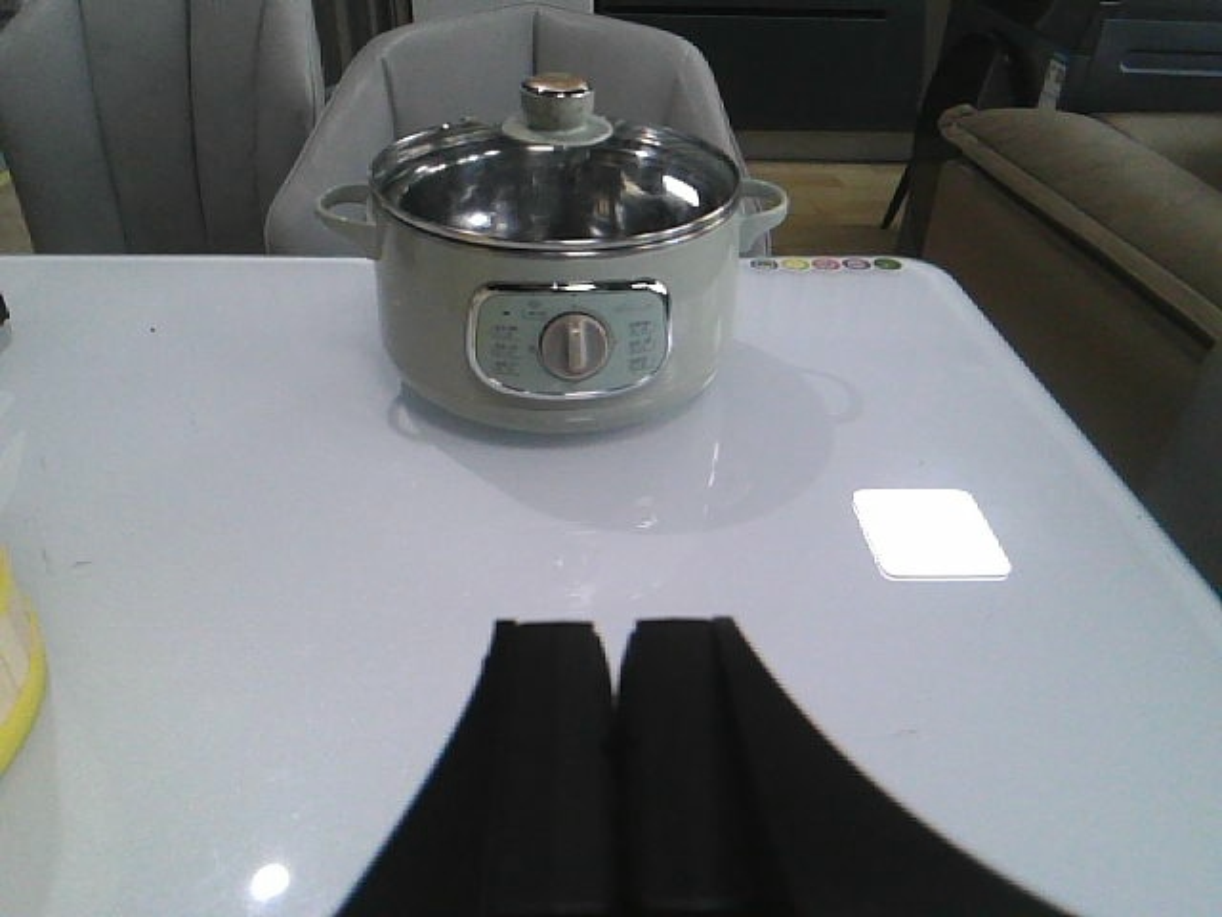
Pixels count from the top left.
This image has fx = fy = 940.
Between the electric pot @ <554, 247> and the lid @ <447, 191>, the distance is 4.0 inches.
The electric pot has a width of 9.9 inches.
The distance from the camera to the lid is 22.7 inches.
